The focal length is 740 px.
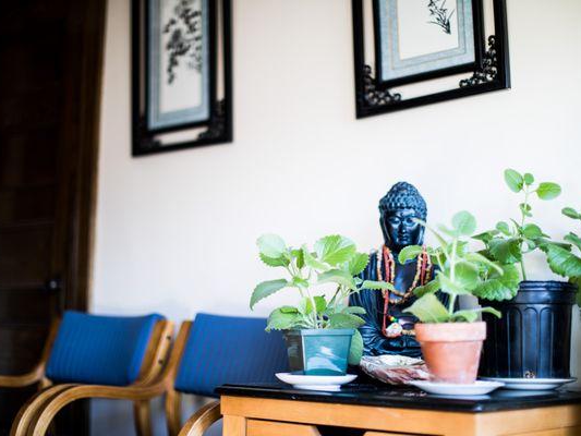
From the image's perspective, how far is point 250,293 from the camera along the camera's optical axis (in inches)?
111

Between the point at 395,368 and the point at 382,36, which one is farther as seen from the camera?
the point at 382,36

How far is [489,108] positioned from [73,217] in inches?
77.2

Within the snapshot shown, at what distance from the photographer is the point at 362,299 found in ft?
7.17

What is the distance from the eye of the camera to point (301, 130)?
9.06 ft

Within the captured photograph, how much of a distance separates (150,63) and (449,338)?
2141 mm

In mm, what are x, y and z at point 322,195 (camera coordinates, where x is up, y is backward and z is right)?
(80, -2675, 114)

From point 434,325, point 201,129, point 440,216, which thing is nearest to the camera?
point 434,325

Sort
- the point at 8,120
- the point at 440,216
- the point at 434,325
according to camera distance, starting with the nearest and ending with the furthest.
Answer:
the point at 434,325 < the point at 440,216 < the point at 8,120

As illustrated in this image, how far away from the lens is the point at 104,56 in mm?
3450

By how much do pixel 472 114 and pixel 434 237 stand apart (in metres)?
0.40

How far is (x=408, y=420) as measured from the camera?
61.0 inches

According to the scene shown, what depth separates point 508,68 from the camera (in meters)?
2.26

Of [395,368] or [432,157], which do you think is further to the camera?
[432,157]

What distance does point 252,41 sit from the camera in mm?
2952

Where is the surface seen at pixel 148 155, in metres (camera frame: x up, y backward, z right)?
(0.27, -3.24, -0.61)

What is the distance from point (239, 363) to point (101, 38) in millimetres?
1749

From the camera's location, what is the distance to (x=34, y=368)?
3.08m

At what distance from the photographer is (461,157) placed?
2357 mm

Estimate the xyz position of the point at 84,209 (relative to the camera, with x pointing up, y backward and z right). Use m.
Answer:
(0.04, -3.37, -0.93)

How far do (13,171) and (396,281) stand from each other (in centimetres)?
227

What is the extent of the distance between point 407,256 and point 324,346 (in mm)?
314

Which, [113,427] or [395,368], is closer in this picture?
[395,368]
